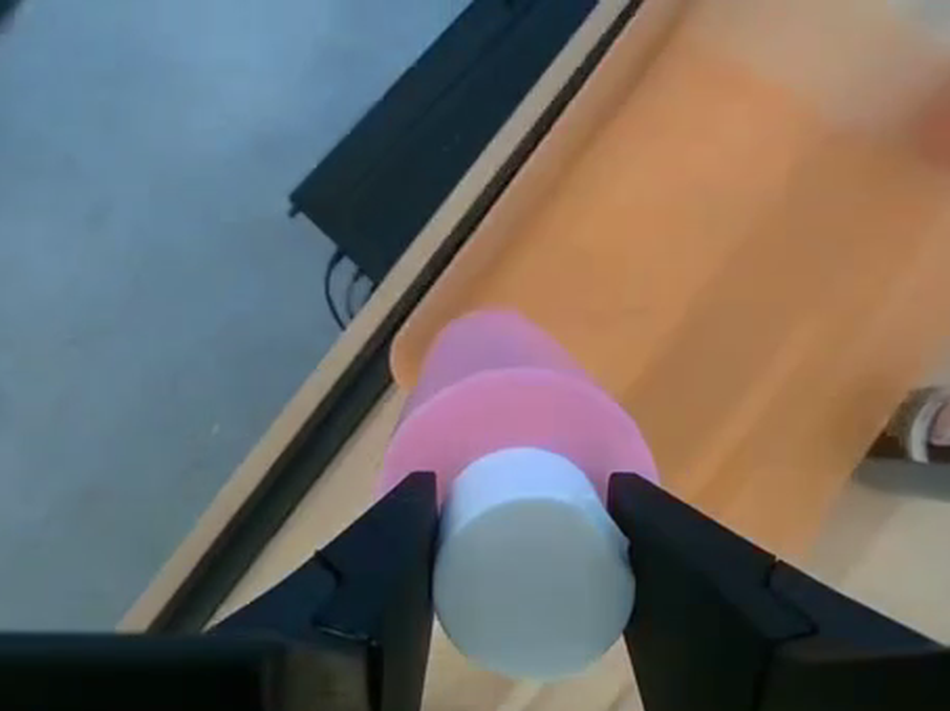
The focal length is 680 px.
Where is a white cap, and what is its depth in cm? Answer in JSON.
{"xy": [531, 577], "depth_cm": 8.6}
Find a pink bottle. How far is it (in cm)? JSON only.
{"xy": [556, 426], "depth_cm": 11.2}
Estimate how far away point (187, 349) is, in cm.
125.5
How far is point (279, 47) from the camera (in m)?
1.288
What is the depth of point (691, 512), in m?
0.089
